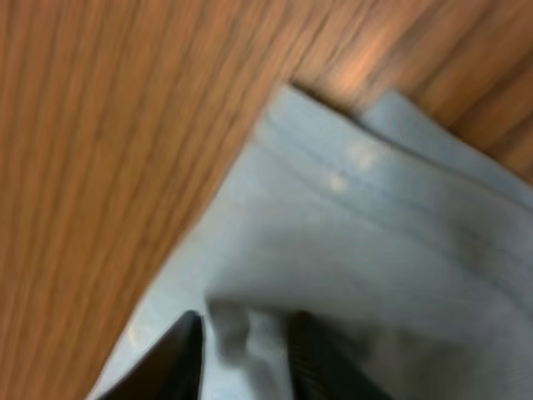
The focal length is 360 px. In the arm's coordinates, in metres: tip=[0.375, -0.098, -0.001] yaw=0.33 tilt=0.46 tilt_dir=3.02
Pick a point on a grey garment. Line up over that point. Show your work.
Grey garment: pixel (422, 251)
Spot straight below the gripper: (259, 312)
Offset right in the image ≈ 0.040 m
Offset up in the image ≈ 0.025 m
Image right, in the arm's axes = (cos(yaw), sin(yaw)) = (cos(0.33), sin(0.33)) = (0.946, 0.324)
Image up, in the arm's axes = (-sin(yaw), cos(yaw)) = (-0.324, 0.946)
Move = offset right * image right + offset up * image up = 0.040 * (0.946, 0.324) + 0.025 * (-0.324, 0.946) = (0.030, 0.037) m
Goal = tip + move = (0.375, -0.098) + (0.030, 0.037) = (0.405, -0.061) m
Distance to move = sqrt(0.030^2 + 0.037^2) = 0.048 m
Lined up before the move (within 0.02 m)? 0.048 >= 0.02, so no
